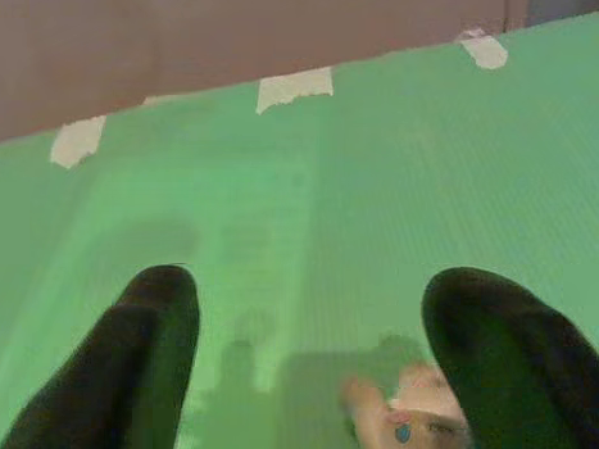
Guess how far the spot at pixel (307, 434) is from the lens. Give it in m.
The camera is 0.167 metres from the spot at pixel (307, 434).
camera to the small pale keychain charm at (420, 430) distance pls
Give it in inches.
5.5 inches, roughly.
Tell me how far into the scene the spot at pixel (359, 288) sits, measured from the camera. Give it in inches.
It's about 7.9 inches away.
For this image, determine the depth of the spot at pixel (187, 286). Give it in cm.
About 9.7 centimetres from the camera.
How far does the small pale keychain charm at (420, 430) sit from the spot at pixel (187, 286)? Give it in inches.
roughly 3.2 inches
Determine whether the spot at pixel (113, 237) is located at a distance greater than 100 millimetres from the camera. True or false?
true
